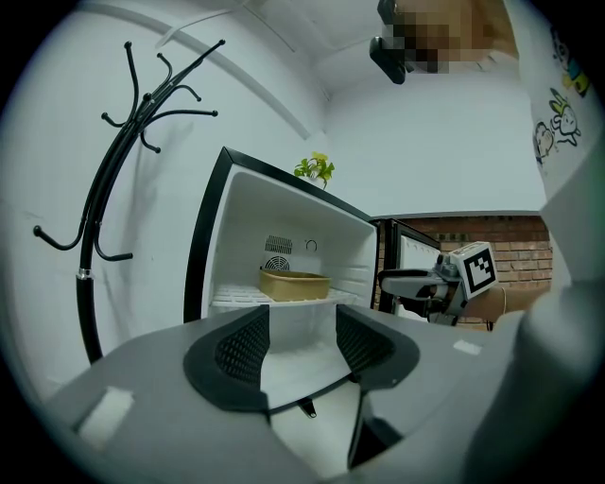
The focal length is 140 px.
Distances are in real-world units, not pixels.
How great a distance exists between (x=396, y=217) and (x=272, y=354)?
91.1cm

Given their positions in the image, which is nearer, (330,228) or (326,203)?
(326,203)

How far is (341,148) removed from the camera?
3.516ft

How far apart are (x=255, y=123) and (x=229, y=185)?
840mm

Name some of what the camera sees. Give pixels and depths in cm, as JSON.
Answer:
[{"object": "tan container", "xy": [294, 283], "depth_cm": 26.9}]

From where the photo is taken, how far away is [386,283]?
209mm

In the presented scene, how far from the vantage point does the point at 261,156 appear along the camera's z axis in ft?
2.436

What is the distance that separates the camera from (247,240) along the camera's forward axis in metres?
0.373

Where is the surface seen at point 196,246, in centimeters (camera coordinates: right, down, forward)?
(-12.6, 0.8, 14.5)

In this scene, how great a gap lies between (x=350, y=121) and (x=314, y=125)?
340 mm

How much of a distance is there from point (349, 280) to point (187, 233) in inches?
24.17

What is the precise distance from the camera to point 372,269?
0.360m

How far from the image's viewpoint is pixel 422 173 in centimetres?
67.0

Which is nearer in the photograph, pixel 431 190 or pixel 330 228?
pixel 330 228

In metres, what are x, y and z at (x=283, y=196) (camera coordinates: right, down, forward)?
(-0.036, -0.076, 0.242)

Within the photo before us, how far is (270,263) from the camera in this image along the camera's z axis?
398 mm

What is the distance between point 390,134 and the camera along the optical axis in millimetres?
816

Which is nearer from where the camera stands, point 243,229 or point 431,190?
point 243,229
